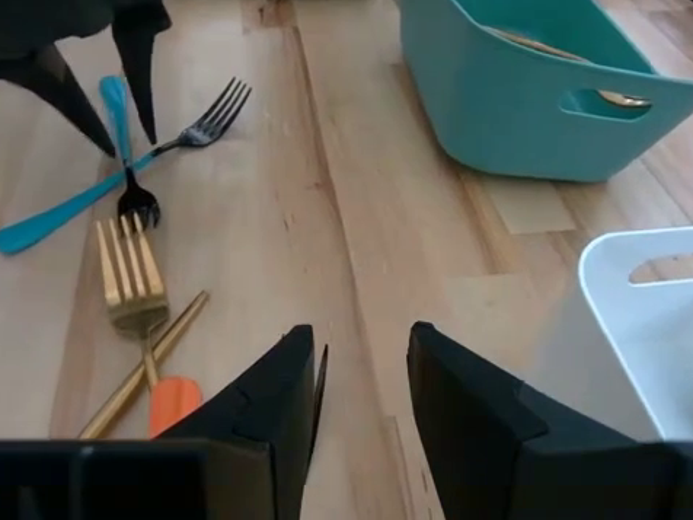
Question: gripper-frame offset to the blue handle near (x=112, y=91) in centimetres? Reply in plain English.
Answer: Your fingertips get to the blue handle near (x=112, y=91) if you move the hand 15.4cm to the left, 5.0cm up and 24.8cm forward.

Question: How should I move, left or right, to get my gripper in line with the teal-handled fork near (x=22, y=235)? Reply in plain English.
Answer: The side of the gripper that the teal-handled fork near (x=22, y=235) is on is the left.

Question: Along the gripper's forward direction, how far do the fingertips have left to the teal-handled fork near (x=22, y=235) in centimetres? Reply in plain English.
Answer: In the gripper's forward direction, the gap from the tips to the teal-handled fork near (x=22, y=235) measures 14.0cm.

